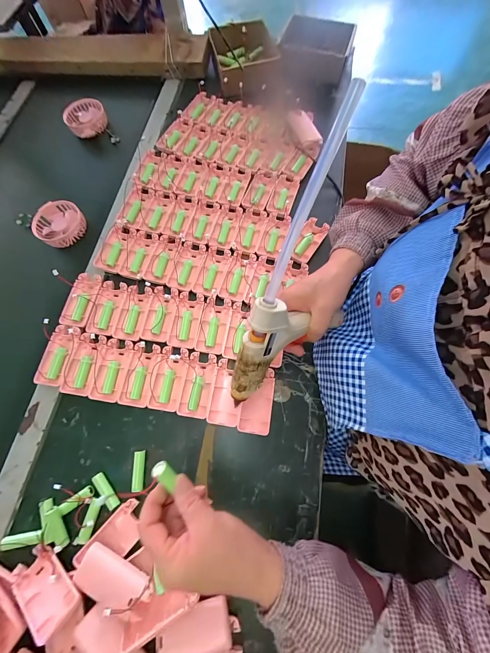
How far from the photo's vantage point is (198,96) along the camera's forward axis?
602 millimetres

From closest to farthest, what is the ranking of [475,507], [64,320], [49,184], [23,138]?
[475,507], [64,320], [23,138], [49,184]

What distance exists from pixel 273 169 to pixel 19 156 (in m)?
0.87

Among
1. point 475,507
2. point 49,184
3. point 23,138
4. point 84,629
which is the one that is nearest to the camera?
point 475,507

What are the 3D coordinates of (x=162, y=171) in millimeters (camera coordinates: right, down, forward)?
(-163, -307, 530)

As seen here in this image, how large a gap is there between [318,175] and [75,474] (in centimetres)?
47.1

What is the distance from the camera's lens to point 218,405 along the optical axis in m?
0.39

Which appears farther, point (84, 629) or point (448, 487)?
point (84, 629)

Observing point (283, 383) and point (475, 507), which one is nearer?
point (475, 507)

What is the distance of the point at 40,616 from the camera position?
294 mm

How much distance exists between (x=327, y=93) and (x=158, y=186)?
0.47m

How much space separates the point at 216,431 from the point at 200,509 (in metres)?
0.15

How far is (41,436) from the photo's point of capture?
1.283ft

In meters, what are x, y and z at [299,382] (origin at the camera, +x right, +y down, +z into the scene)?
(0.083, 0.086, 0.410)

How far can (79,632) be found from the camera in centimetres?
29.6

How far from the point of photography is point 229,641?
298mm

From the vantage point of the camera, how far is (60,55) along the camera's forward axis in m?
0.67

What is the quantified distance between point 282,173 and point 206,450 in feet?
1.70

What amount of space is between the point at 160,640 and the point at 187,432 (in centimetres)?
21.3

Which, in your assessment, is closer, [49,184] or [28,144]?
[28,144]

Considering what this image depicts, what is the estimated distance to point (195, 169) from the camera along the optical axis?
548 millimetres

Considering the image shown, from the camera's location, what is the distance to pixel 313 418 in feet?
1.29

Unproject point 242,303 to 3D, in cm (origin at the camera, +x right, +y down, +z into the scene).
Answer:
(-0.5, -3.8, 43.9)
